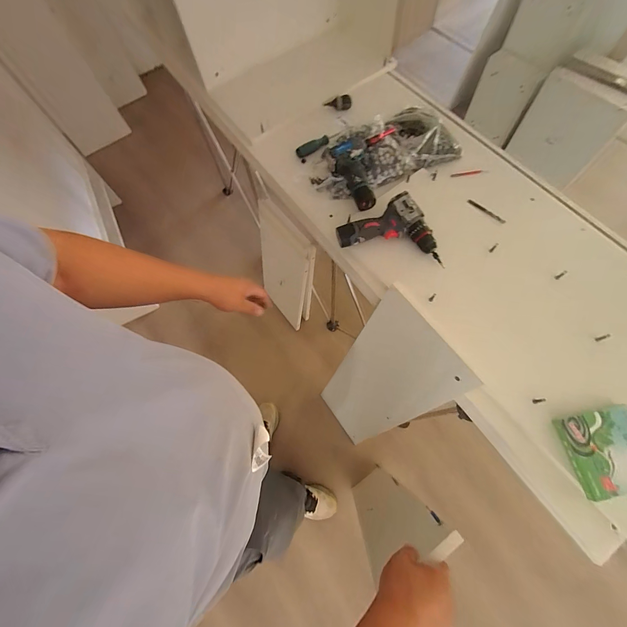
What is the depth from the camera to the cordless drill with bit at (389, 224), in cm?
78.8
